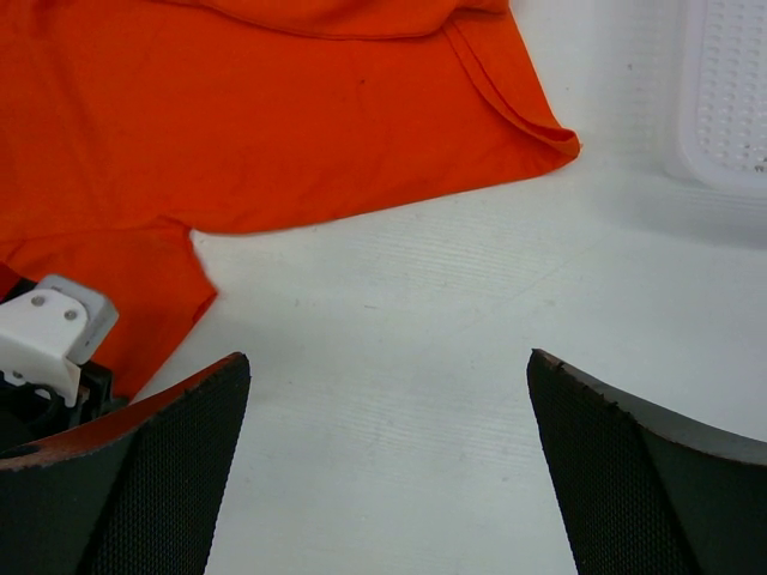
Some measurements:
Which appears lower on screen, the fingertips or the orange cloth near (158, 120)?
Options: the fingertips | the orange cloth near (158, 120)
the fingertips
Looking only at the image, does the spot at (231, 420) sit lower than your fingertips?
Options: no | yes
yes
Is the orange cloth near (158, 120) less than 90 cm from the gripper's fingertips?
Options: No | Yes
Yes
